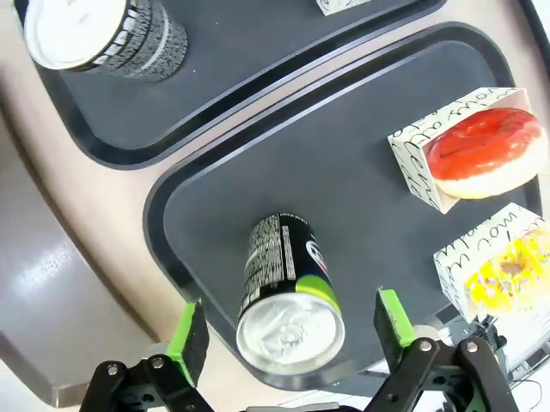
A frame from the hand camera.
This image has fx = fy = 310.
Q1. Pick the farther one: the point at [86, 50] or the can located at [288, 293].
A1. The can located at [288, 293]

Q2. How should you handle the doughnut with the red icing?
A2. Hold it gently by its box, avoiding the icing.

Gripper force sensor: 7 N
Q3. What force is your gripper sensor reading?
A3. 7 N

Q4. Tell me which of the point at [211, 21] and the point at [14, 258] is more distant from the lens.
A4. The point at [14, 258]

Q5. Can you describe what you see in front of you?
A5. Two dark trays with black rims rest on a pale surface, and a can lies on the nearer one between my green-tipped gripper fingers. On the right are two doughnuts in white patterned boxes, one with red icing and one with yellow topping. Another cylindrical container is on the tray at the upper left, and a grey metallic surface is at the left edge.

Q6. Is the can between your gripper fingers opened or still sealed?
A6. It looks still sealed.

